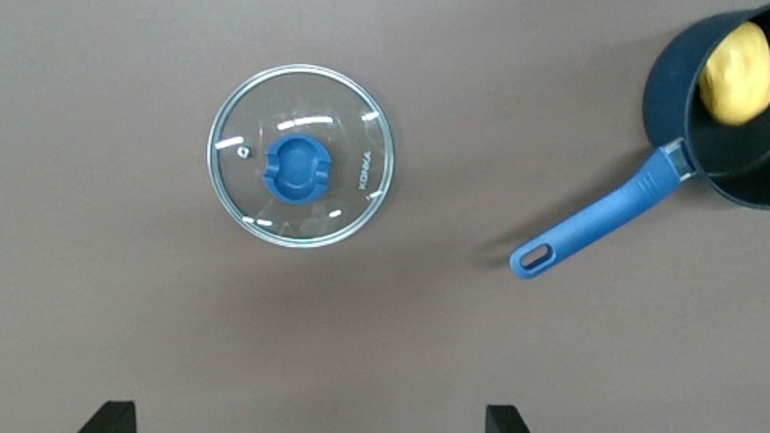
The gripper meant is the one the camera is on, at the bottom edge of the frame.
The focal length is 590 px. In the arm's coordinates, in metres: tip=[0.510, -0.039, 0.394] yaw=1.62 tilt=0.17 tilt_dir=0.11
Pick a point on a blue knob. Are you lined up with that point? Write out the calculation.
Blue knob: pixel (301, 162)
Spot straight below the gripper: (334, 149)
Gap right in the picture ≈ -0.027 m
Gap up in the picture ≈ -0.003 m
Picture right, in the arm's axes = (cos(yaw), sin(yaw)) = (cos(1.62), sin(1.62)) = (-0.049, 0.999)
Picture up, in the arm's axes = (-sin(yaw), cos(yaw)) = (-0.999, -0.049)
Move = gap right * picture right + gap up * picture up = -0.027 * (-0.049, 0.999) + (-0.003) * (-0.999, -0.049) = (0.004, -0.027) m
New position = tip + move = (0.510, -0.039) + (0.004, -0.027) = (0.514, -0.066) m
Length of the move = sqrt(0.004^2 + (-0.027)^2) = 0.027 m
Lined up (within 0.02 m)? 0.027 >= 0.02, so no
